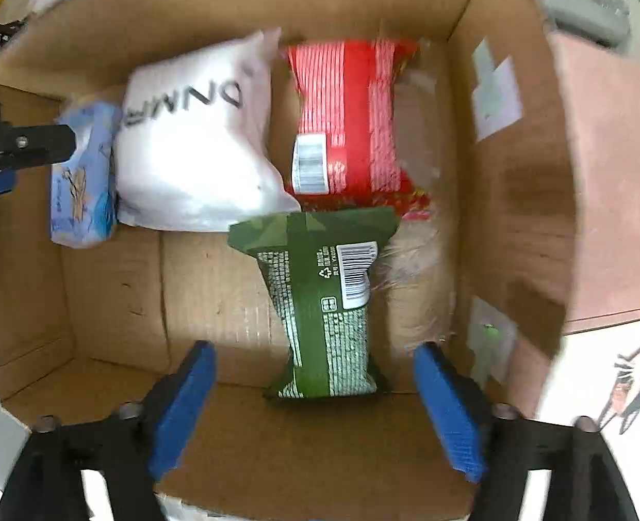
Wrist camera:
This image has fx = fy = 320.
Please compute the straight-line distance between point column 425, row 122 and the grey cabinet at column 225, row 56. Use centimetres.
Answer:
I'd need a view that shows the grey cabinet, and this one doesn't.
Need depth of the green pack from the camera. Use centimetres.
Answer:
14.7 cm
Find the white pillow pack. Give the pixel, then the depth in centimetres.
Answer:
column 199, row 138, 14.2 cm
